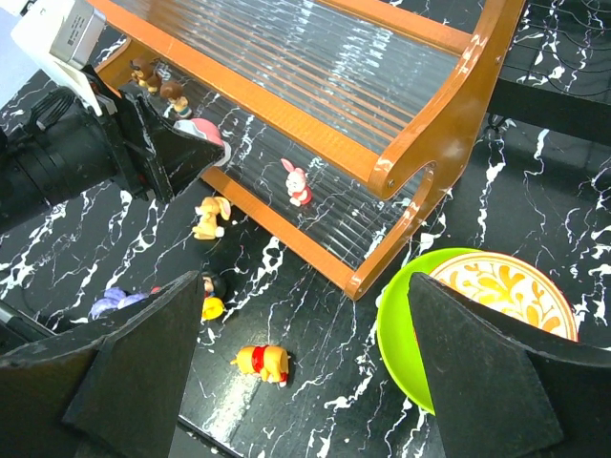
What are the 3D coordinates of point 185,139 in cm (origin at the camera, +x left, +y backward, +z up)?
(10.7, -32.4, 8.1)

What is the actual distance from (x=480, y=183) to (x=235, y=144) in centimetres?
29.3

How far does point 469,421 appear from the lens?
9.4cm

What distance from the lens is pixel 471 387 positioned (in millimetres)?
92

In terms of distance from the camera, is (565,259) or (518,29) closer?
(565,259)

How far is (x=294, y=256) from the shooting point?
0.40m

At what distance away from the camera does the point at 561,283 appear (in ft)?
1.11

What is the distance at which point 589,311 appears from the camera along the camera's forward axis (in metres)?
0.32

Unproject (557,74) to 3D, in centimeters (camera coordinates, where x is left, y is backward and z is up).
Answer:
(-29.2, -43.6, 18.7)

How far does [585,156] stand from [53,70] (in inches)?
18.95

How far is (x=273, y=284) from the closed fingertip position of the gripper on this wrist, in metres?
0.24

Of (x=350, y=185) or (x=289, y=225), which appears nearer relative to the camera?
(x=289, y=225)

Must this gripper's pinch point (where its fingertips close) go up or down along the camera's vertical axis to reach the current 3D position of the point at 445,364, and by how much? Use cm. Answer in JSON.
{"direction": "down", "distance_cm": 1.9}

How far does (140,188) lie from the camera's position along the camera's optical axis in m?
0.32

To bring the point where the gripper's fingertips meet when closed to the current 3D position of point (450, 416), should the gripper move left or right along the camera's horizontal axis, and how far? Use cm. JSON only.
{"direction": "right", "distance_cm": 4.2}

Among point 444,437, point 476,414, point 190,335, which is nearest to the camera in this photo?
point 476,414

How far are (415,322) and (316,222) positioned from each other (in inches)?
10.69

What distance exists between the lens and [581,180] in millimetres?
376

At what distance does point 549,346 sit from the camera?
74mm

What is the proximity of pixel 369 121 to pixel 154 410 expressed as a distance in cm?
30.2

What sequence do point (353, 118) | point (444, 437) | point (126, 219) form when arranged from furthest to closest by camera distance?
point (126, 219) → point (353, 118) → point (444, 437)

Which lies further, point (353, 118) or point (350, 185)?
point (350, 185)

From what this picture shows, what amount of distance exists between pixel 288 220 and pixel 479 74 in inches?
9.19

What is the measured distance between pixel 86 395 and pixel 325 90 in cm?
34.9

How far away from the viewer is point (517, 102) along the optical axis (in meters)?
0.37

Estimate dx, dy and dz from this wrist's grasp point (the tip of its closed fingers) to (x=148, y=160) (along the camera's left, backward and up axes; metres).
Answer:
(0.125, -0.145, 0.077)

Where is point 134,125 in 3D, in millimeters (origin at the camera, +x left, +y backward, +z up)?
(133, -283, 82)
